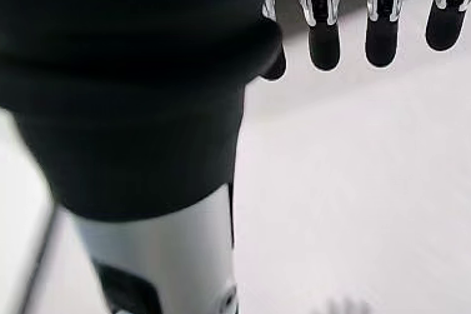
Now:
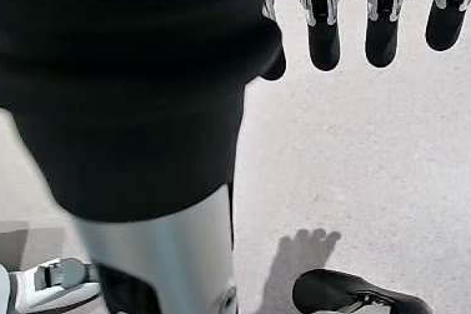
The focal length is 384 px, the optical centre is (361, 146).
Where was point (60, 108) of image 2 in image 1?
on the gripper
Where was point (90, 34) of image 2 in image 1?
on the gripper
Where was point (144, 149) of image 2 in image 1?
on the gripper
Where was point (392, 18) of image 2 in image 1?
on the gripper
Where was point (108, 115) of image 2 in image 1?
on the gripper
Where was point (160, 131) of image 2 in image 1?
on the gripper
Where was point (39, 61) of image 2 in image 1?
on the gripper
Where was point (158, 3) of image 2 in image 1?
on the gripper
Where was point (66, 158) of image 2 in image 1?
on the gripper
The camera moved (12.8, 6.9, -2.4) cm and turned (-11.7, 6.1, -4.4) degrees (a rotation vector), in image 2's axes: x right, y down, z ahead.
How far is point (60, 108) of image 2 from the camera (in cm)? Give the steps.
Match in image 1: it moves with the camera, so can't triangulate
Depth ≈ 4.6 cm
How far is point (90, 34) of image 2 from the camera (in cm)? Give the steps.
Match in image 1: it moves with the camera, so can't triangulate
Depth ≈ 4.3 cm
